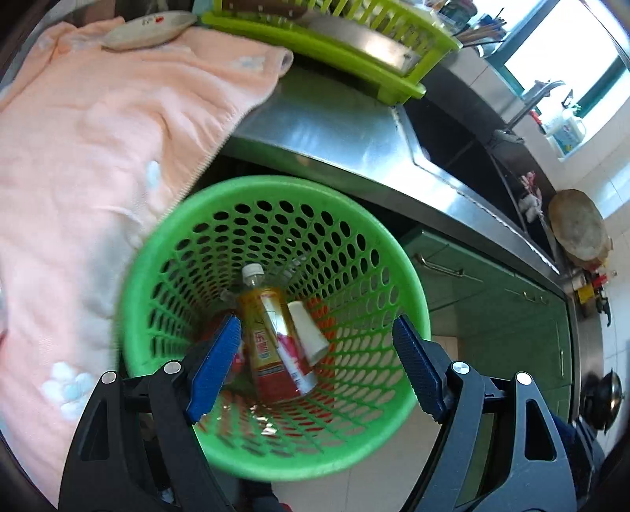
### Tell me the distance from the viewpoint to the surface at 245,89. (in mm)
202mm

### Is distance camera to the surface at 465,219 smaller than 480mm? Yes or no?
yes

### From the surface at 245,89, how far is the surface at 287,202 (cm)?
13.4cm

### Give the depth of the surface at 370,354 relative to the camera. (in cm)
26.4cm

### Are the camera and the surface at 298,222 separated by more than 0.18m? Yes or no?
yes

